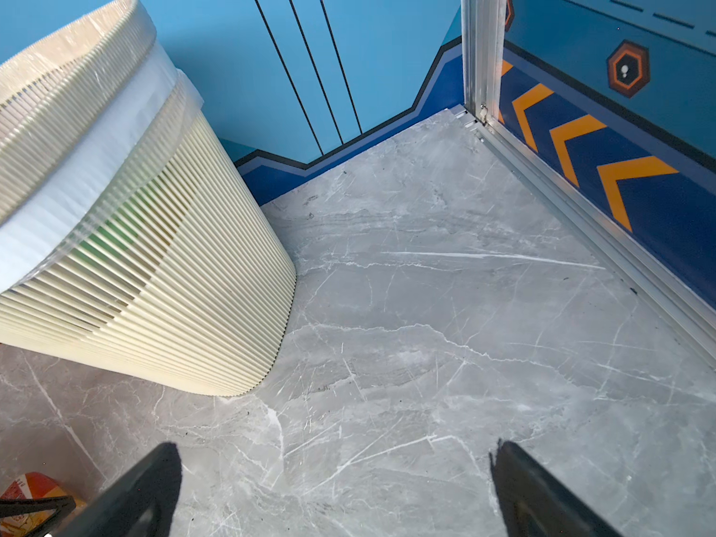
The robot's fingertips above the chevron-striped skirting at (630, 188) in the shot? no
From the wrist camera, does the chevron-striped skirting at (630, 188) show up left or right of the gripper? right
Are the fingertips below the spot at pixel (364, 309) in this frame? yes
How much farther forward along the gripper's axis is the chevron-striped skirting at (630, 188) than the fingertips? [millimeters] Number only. 281
